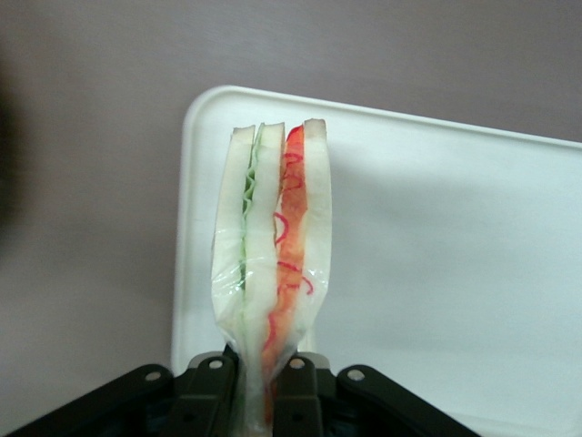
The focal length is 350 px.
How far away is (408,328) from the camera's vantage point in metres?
0.293

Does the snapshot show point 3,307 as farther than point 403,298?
Yes

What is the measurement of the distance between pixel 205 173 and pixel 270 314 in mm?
167

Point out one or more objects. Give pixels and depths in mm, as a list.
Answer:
- sandwich (274,264): 127 mm

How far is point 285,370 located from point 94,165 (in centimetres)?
23.6

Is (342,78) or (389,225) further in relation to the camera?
(389,225)

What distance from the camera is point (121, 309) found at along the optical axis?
309 millimetres

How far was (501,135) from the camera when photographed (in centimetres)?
24.3

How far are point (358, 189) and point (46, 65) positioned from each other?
241mm

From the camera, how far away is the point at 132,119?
0.847ft

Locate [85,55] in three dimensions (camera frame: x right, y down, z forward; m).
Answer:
(-0.147, -0.118, 0.247)

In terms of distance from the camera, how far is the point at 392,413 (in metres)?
0.093

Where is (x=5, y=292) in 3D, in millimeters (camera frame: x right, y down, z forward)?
(-255, 61, 311)

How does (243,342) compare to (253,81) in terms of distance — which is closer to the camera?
(243,342)

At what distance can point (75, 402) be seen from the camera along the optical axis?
9.8 centimetres

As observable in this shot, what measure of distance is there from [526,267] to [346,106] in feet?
0.609

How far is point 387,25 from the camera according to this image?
0.229 m

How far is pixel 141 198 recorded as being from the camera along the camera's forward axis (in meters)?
0.276
